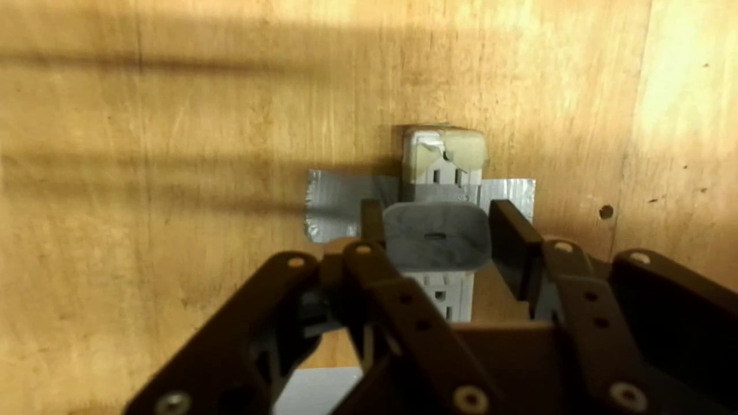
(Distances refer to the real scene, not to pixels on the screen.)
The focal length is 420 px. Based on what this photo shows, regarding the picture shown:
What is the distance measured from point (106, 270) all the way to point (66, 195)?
50 millimetres

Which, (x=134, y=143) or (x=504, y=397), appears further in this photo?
(x=134, y=143)

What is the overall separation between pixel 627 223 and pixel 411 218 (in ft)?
0.69

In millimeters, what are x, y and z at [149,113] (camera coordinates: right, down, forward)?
(-130, -57, 249)

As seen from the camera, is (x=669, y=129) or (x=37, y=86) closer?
(x=37, y=86)

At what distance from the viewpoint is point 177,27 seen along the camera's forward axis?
242 mm

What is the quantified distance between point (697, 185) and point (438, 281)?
20.2 cm

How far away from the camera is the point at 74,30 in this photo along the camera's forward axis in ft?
0.77

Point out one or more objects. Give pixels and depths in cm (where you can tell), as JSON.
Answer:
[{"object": "adapter", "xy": [447, 169], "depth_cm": 24.9}, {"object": "charger", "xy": [437, 238]}]

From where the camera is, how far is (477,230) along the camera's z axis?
0.557 ft

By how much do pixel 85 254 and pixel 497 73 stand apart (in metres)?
0.28

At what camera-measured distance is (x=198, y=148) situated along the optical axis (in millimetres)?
256

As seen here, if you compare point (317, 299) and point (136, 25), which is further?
point (136, 25)

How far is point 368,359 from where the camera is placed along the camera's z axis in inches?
4.21

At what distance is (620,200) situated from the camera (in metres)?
0.29

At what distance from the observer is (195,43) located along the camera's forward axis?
0.24m

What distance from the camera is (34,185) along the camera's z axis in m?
0.25

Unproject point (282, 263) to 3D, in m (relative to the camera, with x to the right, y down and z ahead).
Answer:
(-0.024, 0.015, 0.115)
